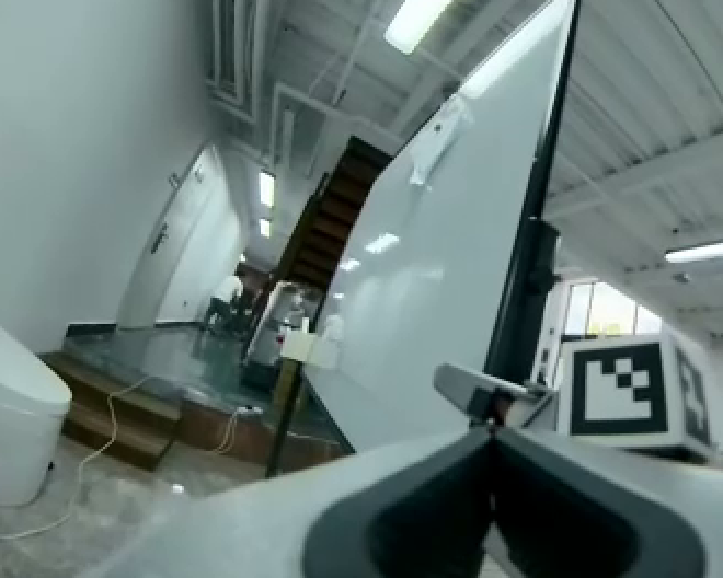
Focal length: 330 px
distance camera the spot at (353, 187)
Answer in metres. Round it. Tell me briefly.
3.4 meters from the camera.
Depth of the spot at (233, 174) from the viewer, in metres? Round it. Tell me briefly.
Roughly 4.1 meters from the viewpoint.
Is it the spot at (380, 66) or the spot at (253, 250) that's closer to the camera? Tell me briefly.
The spot at (380, 66), by the look of it.
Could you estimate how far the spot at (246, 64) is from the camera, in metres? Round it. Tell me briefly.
Roughly 2.3 meters from the viewpoint.
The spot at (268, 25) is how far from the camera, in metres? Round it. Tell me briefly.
2.0 meters, roughly.
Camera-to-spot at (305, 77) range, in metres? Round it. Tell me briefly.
That's 2.6 meters.
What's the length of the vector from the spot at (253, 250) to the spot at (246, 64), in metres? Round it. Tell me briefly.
Around 2.6 meters.
